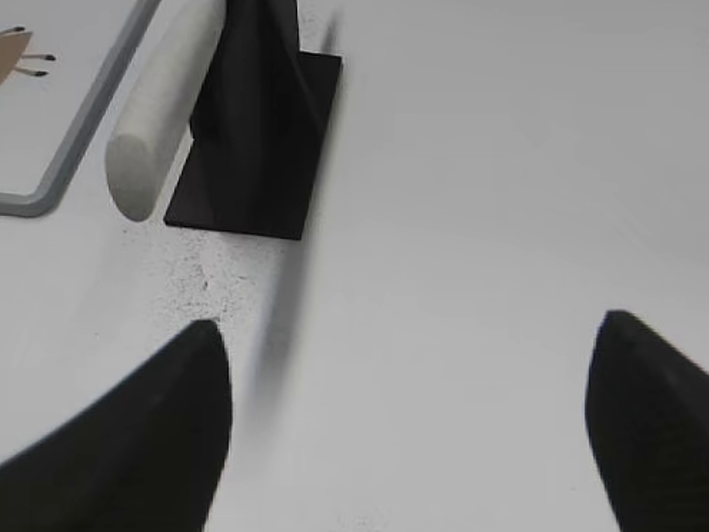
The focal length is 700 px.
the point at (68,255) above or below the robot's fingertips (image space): above
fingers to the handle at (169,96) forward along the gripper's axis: 16 cm
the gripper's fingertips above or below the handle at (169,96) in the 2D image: below
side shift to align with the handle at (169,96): left: 9 cm
